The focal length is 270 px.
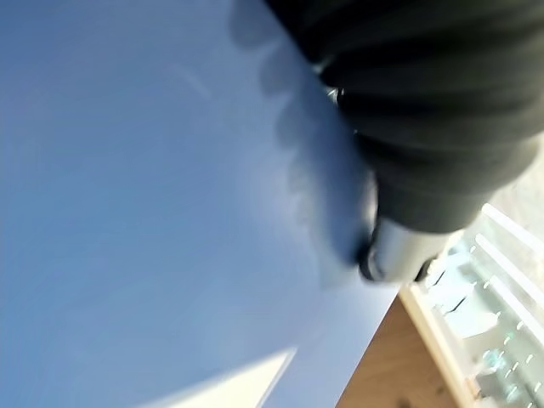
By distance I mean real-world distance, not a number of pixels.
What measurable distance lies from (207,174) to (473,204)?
0.250 ft

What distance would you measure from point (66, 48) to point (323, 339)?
5.75 inches

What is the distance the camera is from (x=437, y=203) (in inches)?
2.75

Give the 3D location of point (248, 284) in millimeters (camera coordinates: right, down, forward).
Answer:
(-12, 26, 105)

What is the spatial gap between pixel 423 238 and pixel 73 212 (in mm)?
97

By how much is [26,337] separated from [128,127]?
0.212ft

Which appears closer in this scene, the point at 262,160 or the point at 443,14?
the point at 443,14

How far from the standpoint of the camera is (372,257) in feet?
0.28

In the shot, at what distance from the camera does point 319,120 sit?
101mm

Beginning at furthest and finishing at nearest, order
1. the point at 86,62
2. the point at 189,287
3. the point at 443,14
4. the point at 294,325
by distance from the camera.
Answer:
1. the point at 294,325
2. the point at 189,287
3. the point at 86,62
4. the point at 443,14

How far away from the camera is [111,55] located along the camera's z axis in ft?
0.22

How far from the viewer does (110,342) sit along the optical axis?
85 mm

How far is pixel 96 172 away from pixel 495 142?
0.10 metres

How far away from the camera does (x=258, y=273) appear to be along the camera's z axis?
10.6 centimetres

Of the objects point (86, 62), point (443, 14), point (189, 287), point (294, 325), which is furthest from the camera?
point (294, 325)

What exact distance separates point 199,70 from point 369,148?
0.175ft

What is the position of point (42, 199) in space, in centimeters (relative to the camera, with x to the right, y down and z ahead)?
(-6.0, -0.5, 6.8)

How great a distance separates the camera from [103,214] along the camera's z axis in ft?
0.25

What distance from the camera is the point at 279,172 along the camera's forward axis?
3.88 inches

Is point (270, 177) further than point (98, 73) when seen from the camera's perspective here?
Yes

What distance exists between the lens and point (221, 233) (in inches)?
3.69

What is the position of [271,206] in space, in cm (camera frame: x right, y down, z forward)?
(-0.3, -0.5, 10.1)

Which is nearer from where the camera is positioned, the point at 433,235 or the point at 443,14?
the point at 443,14
